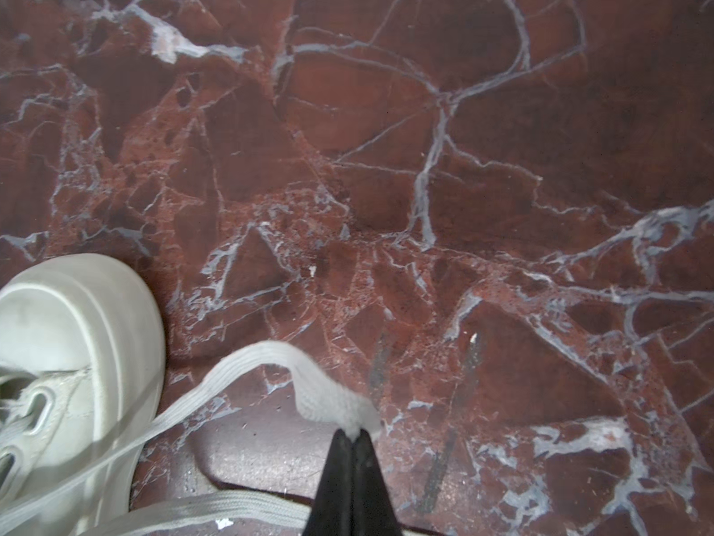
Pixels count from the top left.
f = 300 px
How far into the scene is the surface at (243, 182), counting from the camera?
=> 18.9 cm
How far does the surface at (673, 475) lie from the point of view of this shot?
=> 17.0 cm
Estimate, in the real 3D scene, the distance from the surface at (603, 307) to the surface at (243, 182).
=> 22.1 cm
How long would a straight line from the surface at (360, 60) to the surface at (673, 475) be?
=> 28.0 cm
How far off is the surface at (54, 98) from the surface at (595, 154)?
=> 34.2 cm
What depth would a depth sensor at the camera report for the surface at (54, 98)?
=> 19.9 cm
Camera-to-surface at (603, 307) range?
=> 17.2 cm
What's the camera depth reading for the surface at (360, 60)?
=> 18.1 cm
